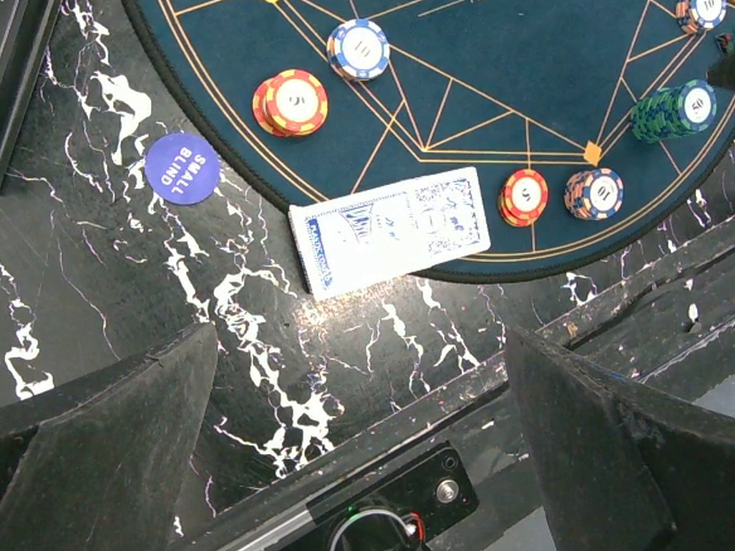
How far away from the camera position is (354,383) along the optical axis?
1.269ft

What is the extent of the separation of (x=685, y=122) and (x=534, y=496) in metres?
0.344

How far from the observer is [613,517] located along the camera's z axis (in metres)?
0.085

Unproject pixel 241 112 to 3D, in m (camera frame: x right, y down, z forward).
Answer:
(-0.087, -0.111, 0.336)

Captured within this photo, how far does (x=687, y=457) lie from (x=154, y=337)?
1.100 ft

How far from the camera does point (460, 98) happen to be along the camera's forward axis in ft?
1.250

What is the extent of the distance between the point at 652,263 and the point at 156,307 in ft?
1.419

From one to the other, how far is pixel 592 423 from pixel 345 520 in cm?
34.0

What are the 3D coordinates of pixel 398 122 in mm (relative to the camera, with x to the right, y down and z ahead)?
(23, -114, 369)

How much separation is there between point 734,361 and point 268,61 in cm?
53.1

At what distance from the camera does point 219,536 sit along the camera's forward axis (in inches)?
14.56

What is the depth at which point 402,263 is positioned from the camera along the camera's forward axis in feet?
1.181

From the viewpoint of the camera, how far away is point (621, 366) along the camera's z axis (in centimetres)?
46.5

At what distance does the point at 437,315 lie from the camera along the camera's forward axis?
0.401 m

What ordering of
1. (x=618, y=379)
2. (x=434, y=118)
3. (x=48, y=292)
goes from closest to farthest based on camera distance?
(x=618, y=379) → (x=48, y=292) → (x=434, y=118)

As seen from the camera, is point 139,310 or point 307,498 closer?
point 139,310

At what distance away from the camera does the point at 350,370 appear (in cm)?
38.4

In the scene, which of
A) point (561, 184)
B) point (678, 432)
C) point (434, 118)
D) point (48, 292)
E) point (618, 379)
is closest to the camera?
point (678, 432)

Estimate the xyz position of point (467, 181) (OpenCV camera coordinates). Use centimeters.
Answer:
(7.5, -7.1, 37.3)

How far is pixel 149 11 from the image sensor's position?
314mm

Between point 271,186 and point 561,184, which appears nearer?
point 271,186

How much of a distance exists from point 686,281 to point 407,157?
0.316m
